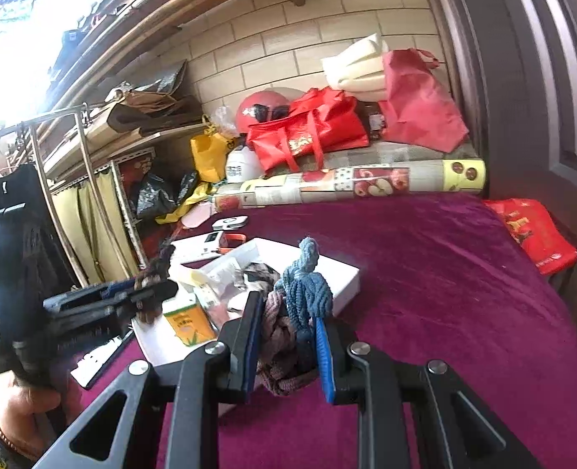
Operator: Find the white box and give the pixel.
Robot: 344,280
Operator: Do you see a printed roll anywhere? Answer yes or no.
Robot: yes
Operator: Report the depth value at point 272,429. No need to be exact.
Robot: Estimated at 20 cm.
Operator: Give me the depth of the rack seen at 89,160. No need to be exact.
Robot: About 78 cm from the camera.
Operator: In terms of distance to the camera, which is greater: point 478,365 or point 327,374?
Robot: Point 478,365 is more distant.
